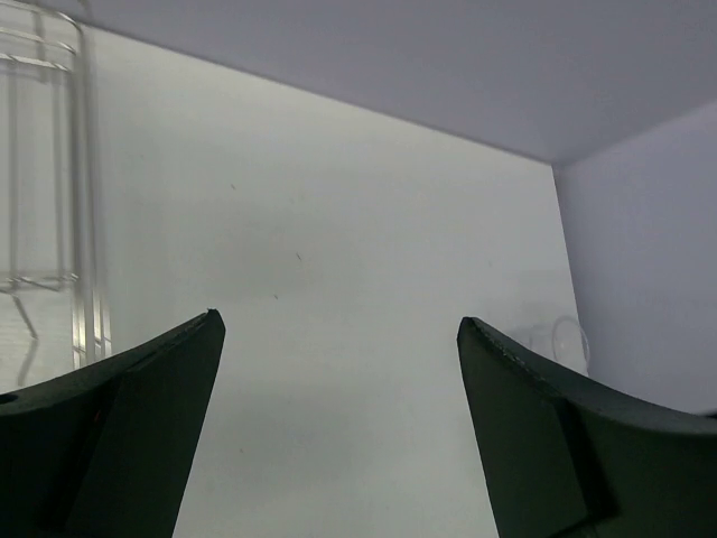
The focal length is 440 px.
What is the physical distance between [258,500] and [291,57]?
0.467 m

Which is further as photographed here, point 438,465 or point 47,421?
point 438,465

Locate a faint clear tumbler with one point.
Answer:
(568,337)

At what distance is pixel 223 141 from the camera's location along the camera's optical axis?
0.480m

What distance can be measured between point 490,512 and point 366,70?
0.581 metres

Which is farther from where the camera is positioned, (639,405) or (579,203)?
(579,203)

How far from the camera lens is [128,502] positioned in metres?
0.091

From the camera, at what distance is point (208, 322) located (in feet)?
0.454

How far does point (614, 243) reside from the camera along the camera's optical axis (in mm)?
770

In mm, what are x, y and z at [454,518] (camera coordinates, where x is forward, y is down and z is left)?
(538, 305, -120)

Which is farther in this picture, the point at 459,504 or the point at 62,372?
the point at 459,504

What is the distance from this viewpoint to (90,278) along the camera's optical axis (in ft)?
1.262

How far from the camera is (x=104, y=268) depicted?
0.393 m

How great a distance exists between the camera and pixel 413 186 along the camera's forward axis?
620mm

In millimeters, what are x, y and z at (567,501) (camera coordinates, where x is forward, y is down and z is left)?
(73, 39, -35)

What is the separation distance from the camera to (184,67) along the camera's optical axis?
18.61 inches

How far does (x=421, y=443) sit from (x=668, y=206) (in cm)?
55.2

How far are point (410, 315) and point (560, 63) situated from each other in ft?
1.179
